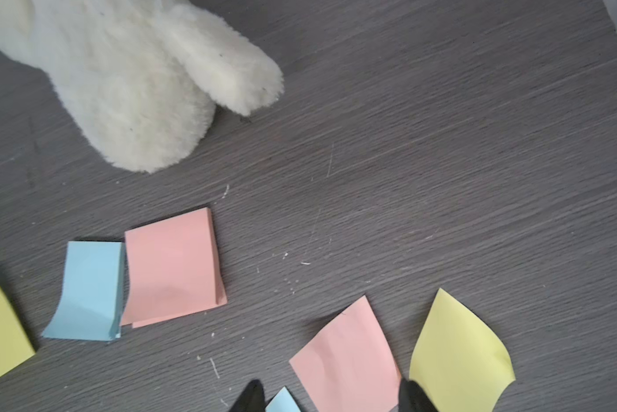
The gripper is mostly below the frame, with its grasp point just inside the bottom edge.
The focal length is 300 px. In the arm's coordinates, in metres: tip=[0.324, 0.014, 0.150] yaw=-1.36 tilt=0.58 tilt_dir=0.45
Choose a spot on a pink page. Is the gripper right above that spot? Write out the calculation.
Pink page: at (344, 364)
Where the gripper would land: (365, 313)
Error right in the picture: about -0.015 m
Error up in the picture: about -0.036 m
Picture right, in the arm's axes = (cos(yaw), sin(yaw)) = (cos(-1.36), sin(-1.36)) = (0.209, -0.978)
Picture up, in the arm's axes = (-sin(yaw), cos(yaw)) = (0.978, 0.209)
Move = error right * picture right + error up * picture up = -0.015 * (0.209, -0.978) + (-0.036) * (0.978, 0.209) = (-0.038, 0.007) m
New position = tip + move = (0.324, 0.014) + (-0.038, 0.007) = (0.286, 0.021) m
Length of the move = sqrt((-0.038)^2 + 0.007^2) = 0.039 m
Lined up (within 0.02 m)? 0.039 >= 0.02, so no
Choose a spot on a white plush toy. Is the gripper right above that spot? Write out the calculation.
White plush toy: at (141, 59)
Where the gripper would land: (365, 313)
Error right in the picture: about -0.119 m
Error up in the picture: about 0.142 m
Picture right, in the arm's axes = (cos(yaw), sin(yaw)) = (cos(-1.36), sin(-1.36)) = (0.209, -0.978)
Picture up, in the arm's axes = (-sin(yaw), cos(yaw)) = (0.978, 0.209)
Move = error right * picture right + error up * picture up = -0.119 * (0.209, -0.978) + 0.142 * (0.978, 0.209) = (0.114, 0.146) m
New position = tip + move = (0.324, 0.014) + (0.114, 0.146) = (0.438, 0.160) m
Length of the move = sqrt(0.114^2 + 0.146^2) = 0.185 m
Lined up (within 0.02 m)? 0.185 >= 0.02, so no
